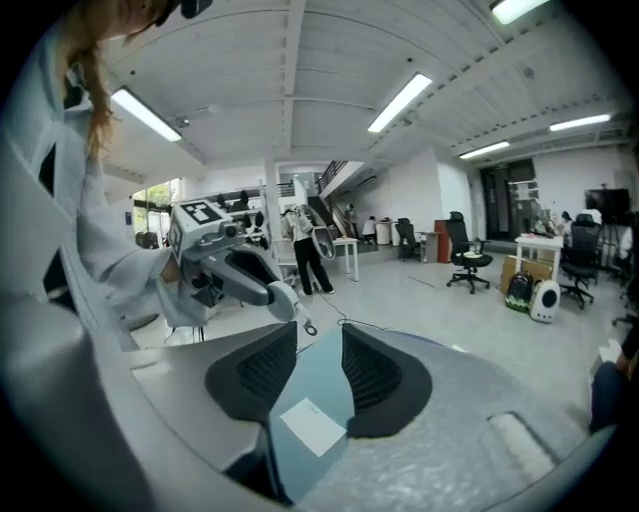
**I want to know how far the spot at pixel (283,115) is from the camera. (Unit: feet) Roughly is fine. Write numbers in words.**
six feet

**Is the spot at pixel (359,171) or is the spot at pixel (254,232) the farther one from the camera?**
the spot at pixel (359,171)

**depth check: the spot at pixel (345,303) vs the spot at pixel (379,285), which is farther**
the spot at pixel (379,285)

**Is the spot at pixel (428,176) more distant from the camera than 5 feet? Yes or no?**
yes

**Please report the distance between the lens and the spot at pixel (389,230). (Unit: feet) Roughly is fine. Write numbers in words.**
fourteen feet

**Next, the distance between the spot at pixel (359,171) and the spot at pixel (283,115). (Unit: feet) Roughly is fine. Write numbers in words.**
nine feet

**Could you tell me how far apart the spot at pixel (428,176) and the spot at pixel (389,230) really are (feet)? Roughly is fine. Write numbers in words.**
six feet

